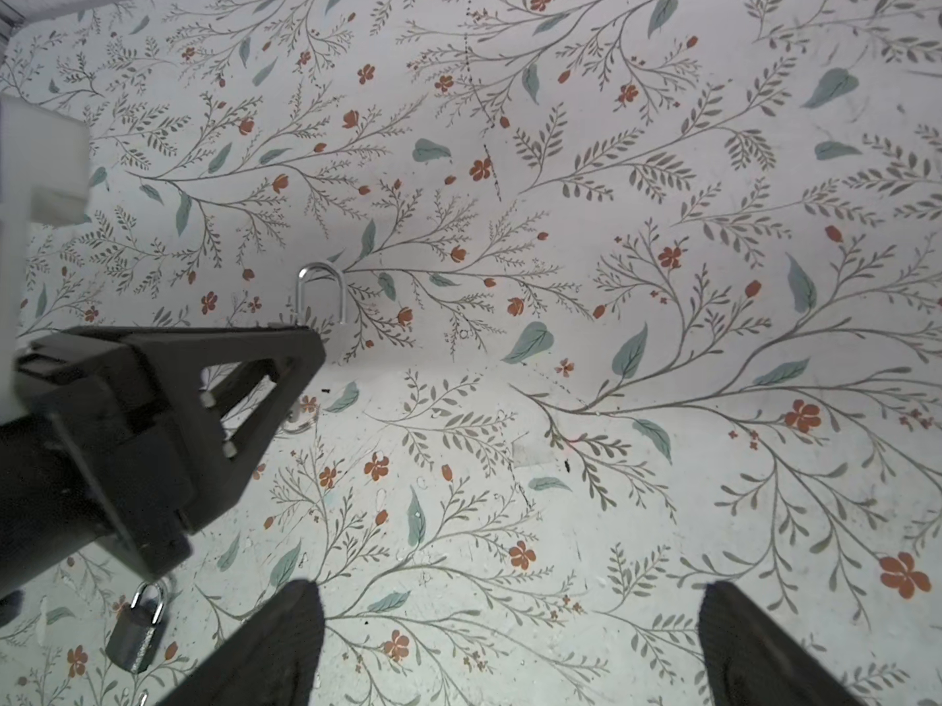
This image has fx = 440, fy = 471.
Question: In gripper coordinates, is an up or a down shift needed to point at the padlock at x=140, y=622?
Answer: In the gripper frame, pointing straight at the padlock at x=140, y=622 requires the gripper to move down.

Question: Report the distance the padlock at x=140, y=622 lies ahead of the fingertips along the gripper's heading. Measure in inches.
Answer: Along where the gripper points, the separation between its tips and the padlock at x=140, y=622 is 5 inches.

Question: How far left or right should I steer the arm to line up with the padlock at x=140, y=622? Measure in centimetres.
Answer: The side-to-side move that centers the gripper on the padlock at x=140, y=622 is 24 centimetres to the left.

